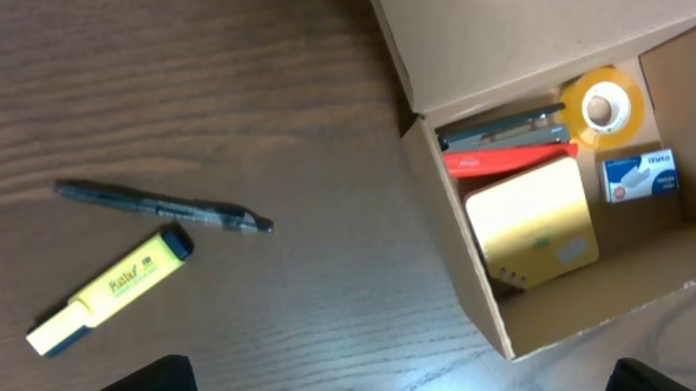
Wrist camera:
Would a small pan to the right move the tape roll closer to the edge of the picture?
No.
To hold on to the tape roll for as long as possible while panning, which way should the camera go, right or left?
Right.
